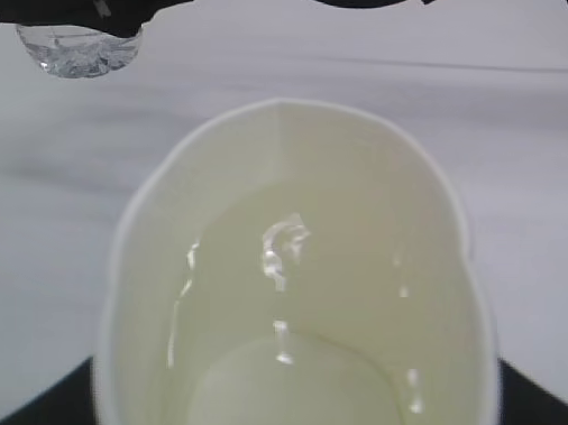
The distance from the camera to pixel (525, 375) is 20.6 cm.
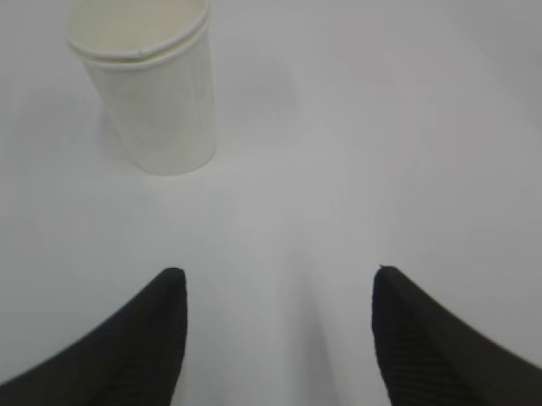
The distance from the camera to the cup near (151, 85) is 19.2 cm.
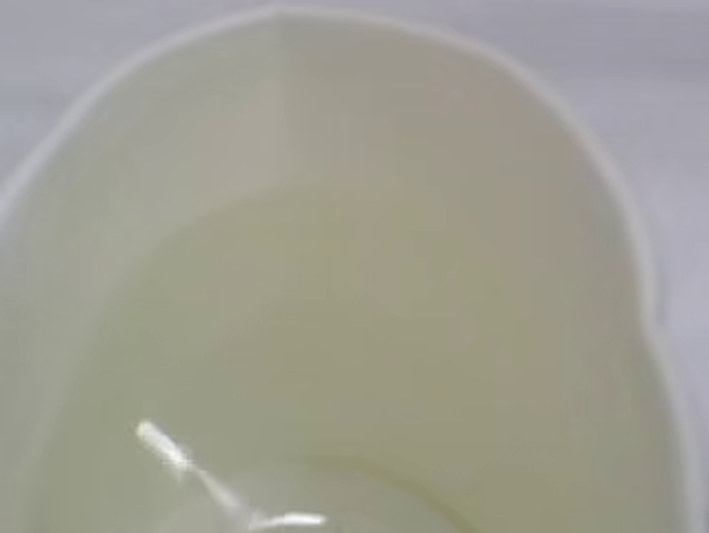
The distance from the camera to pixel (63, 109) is 33.3 cm.
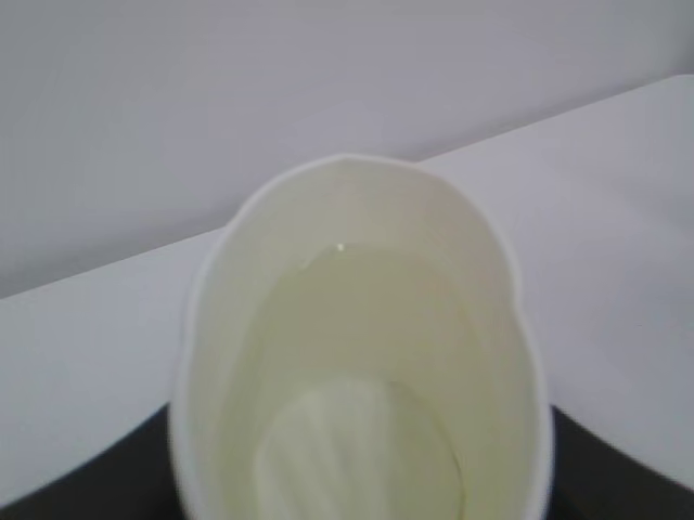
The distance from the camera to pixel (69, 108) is 31.4 cm.
